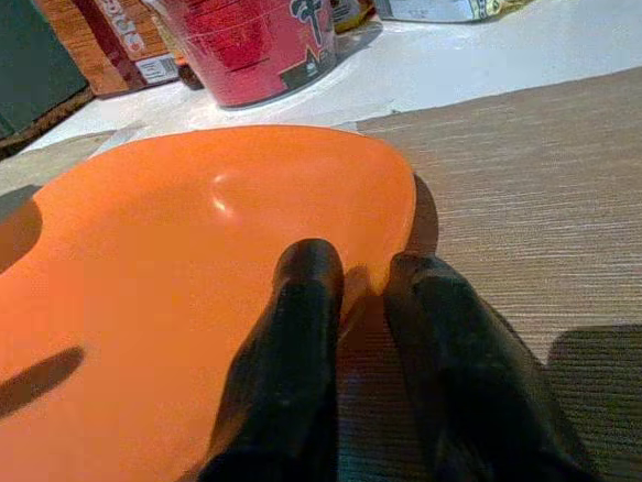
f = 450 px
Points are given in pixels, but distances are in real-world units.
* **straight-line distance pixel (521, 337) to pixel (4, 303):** 8.6 inches
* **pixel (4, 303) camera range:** 8.1 inches
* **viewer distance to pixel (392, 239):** 5.3 inches
